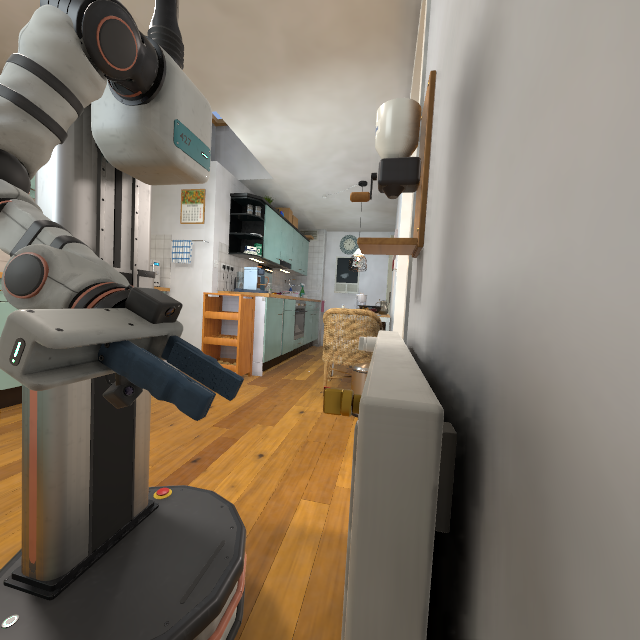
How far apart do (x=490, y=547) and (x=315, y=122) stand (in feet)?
9.180

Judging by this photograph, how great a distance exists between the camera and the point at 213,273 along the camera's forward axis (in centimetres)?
322.2

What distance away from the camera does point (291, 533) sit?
41.59 inches

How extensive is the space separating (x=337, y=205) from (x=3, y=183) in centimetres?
426.8

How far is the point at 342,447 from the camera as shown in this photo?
172.1cm

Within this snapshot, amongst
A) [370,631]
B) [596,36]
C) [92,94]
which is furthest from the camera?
[92,94]

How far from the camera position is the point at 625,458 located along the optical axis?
0.092m

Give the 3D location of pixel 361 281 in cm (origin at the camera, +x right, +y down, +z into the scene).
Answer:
(80.7, -74.9, 577.4)

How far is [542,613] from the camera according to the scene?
13.0cm

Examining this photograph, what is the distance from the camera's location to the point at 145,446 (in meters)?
0.763

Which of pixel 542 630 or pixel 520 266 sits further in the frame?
pixel 520 266

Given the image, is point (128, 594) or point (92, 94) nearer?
point (92, 94)

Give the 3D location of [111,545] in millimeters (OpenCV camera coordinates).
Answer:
(-470, 509, 670)

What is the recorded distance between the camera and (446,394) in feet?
1.127

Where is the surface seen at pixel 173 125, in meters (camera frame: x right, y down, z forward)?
(-0.268, -0.356, 0.544)

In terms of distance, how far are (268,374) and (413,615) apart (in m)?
3.234

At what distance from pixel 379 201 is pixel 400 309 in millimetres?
2583

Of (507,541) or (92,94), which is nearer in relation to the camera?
(507,541)

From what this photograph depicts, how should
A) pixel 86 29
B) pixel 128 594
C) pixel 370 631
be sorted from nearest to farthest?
pixel 370 631, pixel 86 29, pixel 128 594

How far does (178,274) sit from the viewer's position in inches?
129.57

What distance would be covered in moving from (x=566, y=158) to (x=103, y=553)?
0.975 m

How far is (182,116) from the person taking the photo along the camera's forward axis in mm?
561

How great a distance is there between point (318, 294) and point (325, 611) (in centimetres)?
515.9
